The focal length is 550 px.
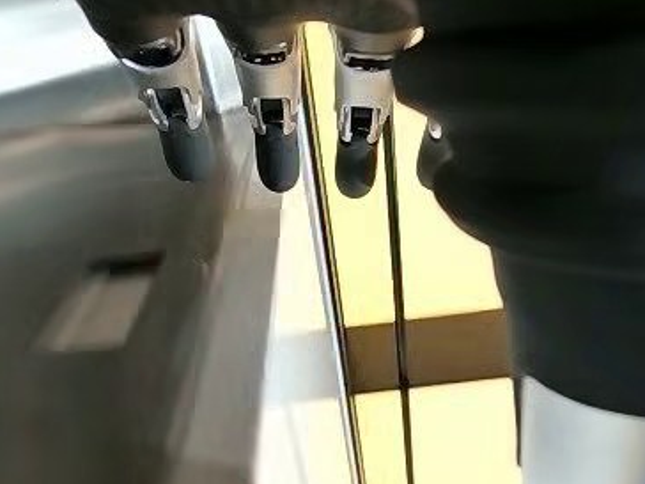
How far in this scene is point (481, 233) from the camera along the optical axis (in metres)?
0.064

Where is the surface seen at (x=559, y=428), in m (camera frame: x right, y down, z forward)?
(0.031, 0.024, 0.070)

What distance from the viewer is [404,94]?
0.069m

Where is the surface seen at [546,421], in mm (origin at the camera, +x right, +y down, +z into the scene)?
(29, 24, 71)

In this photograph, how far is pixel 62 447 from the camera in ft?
0.455

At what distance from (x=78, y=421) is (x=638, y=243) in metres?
0.139

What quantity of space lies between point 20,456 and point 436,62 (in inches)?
5.61

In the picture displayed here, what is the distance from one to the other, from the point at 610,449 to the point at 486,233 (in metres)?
0.031

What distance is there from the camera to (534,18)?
5.3 cm

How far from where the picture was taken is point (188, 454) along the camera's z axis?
127 millimetres

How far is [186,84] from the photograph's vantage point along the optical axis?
0.466 ft

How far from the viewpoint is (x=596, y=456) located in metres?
0.068

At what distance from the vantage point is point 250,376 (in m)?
0.144

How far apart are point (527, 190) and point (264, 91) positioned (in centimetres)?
11.0

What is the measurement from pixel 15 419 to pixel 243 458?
0.073 meters

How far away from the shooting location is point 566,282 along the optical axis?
61mm

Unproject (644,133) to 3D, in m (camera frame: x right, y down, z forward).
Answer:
(0.029, -0.010, 0.052)
